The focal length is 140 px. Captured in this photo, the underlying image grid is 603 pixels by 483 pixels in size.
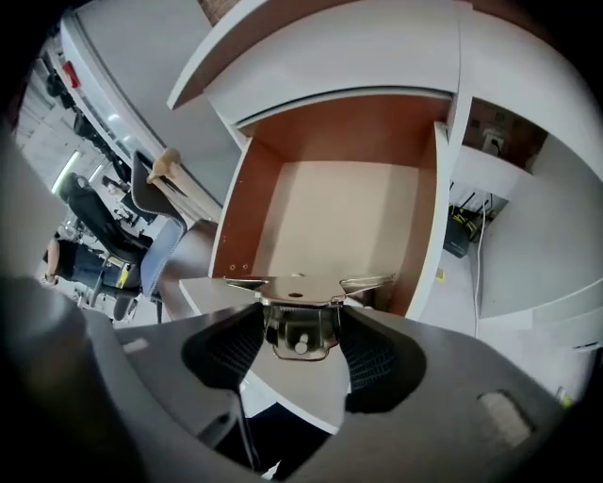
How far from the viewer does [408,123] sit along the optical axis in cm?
10.3

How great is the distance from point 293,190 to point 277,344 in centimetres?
25.4

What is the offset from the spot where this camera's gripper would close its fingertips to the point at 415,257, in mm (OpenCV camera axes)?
(121, -33, 14)

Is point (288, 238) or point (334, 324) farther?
point (288, 238)

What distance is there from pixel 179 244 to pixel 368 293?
67.1 centimetres

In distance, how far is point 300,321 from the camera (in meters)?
0.079

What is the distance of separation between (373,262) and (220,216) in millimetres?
315

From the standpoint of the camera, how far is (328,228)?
0.755 feet

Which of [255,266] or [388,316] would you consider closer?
[388,316]

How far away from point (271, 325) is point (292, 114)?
0.720ft

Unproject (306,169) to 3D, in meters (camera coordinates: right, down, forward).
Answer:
(0.010, -0.133, 0.264)

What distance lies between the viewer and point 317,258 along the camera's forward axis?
0.764 ft

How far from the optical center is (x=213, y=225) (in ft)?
1.538

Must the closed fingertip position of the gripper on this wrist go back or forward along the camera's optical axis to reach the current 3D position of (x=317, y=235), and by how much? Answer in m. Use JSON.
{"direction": "forward", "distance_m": 0.132}

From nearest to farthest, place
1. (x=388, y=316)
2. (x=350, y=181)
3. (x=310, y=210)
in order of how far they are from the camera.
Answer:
(x=388, y=316) → (x=350, y=181) → (x=310, y=210)

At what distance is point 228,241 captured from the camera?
0.237 m

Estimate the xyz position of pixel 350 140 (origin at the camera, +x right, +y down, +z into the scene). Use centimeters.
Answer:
(6.7, -13.3, 16.9)

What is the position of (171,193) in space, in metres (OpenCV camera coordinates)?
(-0.490, -0.163, 0.413)

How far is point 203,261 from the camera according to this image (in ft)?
1.321

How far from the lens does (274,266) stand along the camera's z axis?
275 millimetres

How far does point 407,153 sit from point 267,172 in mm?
242

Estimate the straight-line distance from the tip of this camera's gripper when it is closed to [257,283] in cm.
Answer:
3.3

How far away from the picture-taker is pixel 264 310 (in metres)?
0.084

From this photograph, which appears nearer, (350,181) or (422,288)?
(422,288)

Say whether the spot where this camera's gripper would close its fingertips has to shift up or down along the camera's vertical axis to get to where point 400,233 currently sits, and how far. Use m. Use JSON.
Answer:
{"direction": "up", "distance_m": 0.058}

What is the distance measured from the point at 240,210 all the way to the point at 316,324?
224 millimetres

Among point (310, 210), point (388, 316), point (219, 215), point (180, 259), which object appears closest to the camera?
point (388, 316)
